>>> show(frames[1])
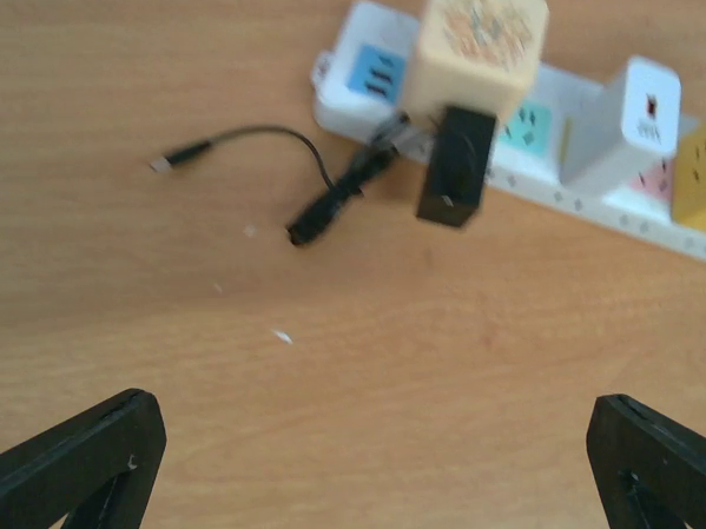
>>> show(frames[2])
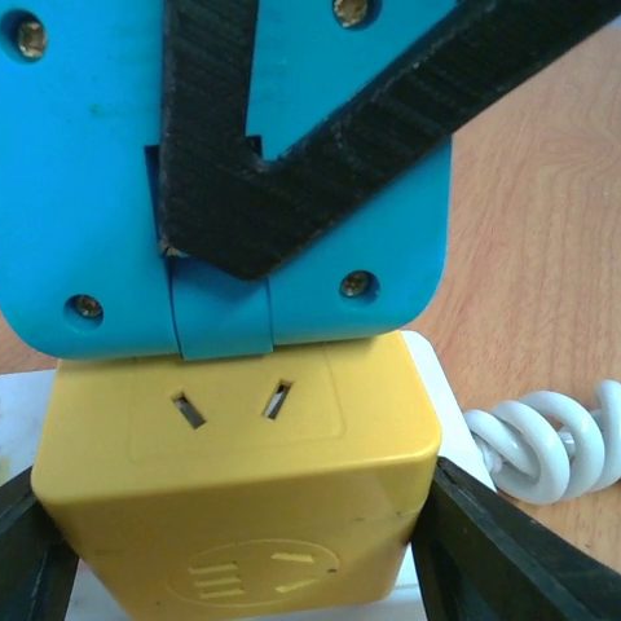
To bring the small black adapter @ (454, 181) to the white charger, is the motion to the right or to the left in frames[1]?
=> Right
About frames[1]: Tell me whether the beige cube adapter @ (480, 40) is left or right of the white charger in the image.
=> Left
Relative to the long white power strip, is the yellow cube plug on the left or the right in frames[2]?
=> Right
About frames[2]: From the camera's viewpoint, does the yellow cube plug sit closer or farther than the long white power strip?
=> Closer
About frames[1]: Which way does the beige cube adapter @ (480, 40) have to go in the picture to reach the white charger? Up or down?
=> Down
